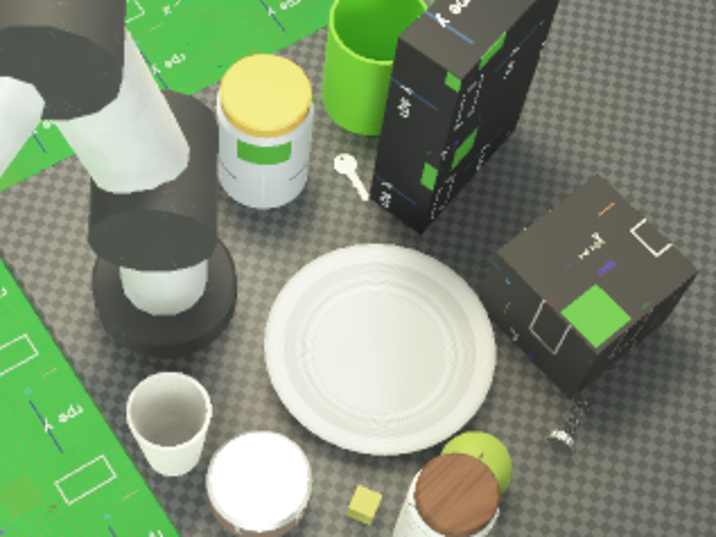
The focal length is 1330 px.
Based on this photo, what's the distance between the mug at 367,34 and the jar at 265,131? 0.212 metres
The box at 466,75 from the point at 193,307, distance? 0.303 metres
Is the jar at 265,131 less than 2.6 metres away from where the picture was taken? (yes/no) yes
